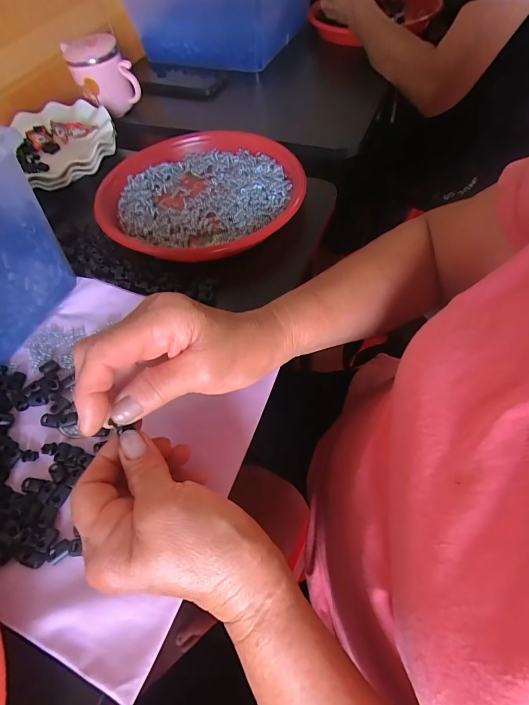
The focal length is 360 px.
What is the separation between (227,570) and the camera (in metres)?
0.178

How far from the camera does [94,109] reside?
524 mm

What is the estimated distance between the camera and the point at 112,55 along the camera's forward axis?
511mm

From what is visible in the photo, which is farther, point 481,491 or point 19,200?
point 19,200

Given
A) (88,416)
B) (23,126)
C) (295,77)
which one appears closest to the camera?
(88,416)

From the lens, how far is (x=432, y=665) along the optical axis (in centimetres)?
16.1

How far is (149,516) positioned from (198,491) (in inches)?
1.14

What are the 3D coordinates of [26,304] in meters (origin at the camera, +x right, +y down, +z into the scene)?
(-0.221, -0.045, 0.330)

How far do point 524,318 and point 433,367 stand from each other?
0.179ft

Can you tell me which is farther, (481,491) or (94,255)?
(94,255)

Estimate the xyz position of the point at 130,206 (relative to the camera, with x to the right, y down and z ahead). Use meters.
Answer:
(-0.161, -0.175, 0.425)

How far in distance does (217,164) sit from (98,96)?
0.818 ft

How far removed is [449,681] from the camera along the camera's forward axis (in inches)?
5.99

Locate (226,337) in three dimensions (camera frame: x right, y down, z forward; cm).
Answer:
(-2.3, -0.9, 21.1)

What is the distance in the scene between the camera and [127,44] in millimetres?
664

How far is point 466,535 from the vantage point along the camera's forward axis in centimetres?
17.0

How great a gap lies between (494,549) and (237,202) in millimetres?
389

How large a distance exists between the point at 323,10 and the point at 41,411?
0.784 meters

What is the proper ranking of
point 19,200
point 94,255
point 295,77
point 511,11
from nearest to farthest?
point 19,200, point 94,255, point 511,11, point 295,77

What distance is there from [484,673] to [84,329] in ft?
1.189

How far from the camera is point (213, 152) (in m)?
0.478

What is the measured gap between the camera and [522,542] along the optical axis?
0.505 feet

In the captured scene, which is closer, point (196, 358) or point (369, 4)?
point (196, 358)
